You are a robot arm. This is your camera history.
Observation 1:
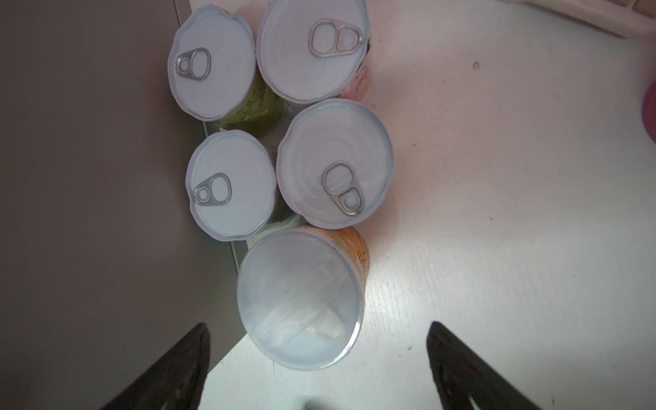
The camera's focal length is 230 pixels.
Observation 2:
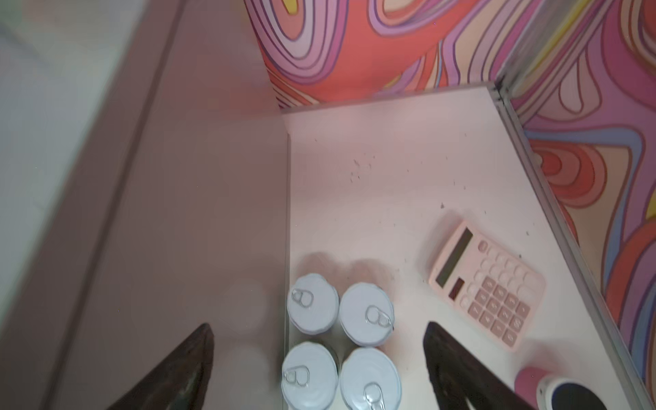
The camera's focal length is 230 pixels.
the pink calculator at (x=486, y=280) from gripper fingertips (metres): 0.36
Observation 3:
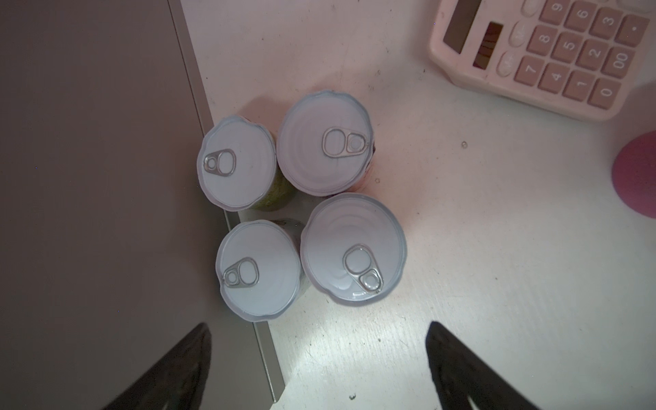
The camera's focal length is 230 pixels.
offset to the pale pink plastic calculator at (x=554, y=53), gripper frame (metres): right by 0.18, up by 0.10, forward by 0.13
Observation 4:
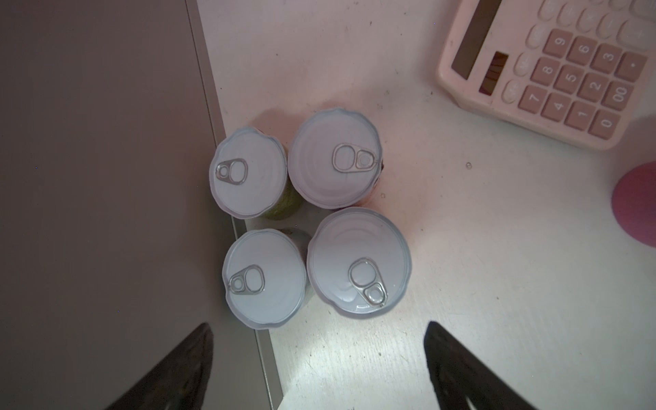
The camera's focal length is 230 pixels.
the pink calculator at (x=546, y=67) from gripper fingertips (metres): 0.25
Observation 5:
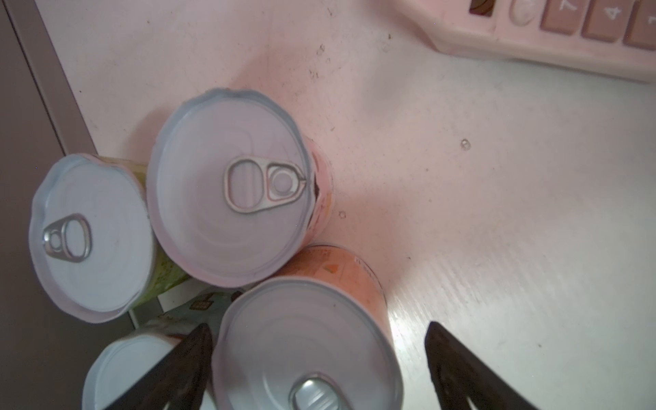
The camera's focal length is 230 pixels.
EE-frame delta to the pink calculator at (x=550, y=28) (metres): right by 0.10, up by 0.11, forward by 0.06
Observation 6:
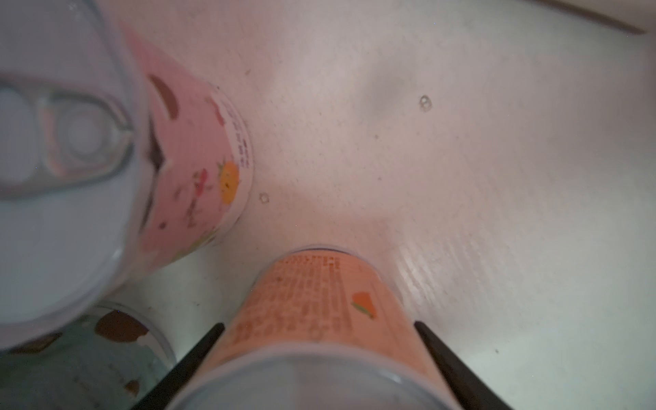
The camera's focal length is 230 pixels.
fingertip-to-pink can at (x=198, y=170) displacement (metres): left by 0.03, up by 0.07, back by 0.01
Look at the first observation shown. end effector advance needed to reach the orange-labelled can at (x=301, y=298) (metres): 0.03
